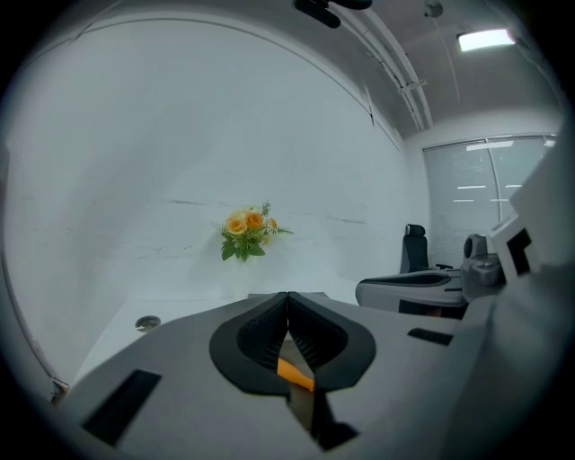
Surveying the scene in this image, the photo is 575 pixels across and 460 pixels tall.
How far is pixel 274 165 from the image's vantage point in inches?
18.33

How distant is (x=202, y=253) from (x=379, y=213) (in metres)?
1.150

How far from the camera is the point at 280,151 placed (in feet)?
1.559

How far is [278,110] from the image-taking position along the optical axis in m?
0.457

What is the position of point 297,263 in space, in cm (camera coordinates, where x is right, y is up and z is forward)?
(4.4, -14.2, 54.3)

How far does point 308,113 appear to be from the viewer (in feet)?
1.769

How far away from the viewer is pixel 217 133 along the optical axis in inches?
13.90

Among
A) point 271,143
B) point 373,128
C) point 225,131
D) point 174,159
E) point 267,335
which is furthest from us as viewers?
point 373,128

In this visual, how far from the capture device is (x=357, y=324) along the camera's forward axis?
0.059 meters

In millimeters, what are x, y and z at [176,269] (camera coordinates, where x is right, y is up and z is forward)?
(-316, -115, 318)

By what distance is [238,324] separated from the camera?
6.0cm

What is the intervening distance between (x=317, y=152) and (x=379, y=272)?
3.593 ft

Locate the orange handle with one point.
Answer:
(295, 370)

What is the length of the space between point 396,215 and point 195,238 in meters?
1.662

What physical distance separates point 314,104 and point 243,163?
0.550 meters

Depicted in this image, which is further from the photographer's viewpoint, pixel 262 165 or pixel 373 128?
pixel 373 128

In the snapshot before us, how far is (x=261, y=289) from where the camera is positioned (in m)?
0.464

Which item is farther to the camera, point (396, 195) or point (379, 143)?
point (396, 195)
